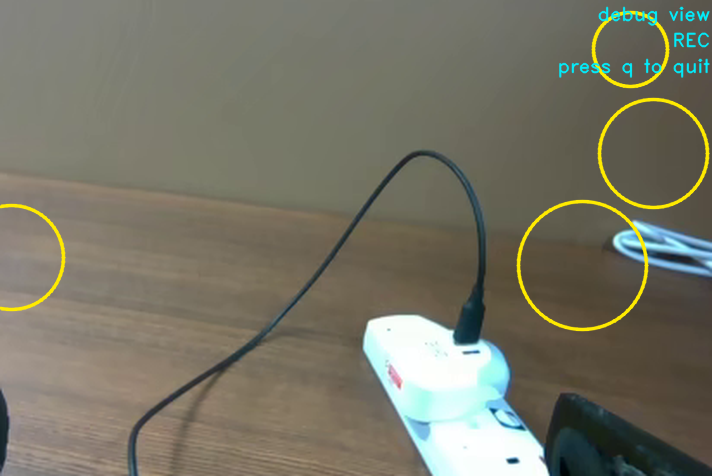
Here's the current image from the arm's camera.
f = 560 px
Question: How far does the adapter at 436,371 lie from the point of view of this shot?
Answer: 31.3cm

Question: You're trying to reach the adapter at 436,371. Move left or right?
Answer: Right

